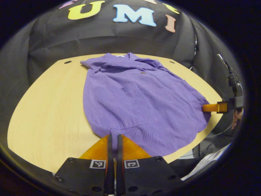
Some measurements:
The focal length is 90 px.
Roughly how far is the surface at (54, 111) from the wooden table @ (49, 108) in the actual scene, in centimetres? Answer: 2.4 cm
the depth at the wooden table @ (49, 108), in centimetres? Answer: 15.9 cm
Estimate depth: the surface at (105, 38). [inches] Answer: 21.2 in
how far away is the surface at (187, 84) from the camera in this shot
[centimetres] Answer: 32.3 cm
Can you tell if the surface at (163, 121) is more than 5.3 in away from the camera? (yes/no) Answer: yes
